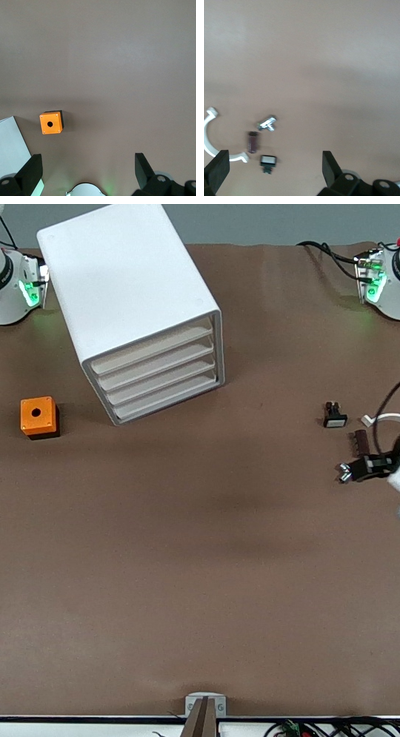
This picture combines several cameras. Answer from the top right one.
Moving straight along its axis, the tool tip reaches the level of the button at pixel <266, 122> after 295 millimetres.
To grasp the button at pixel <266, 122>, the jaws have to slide left.
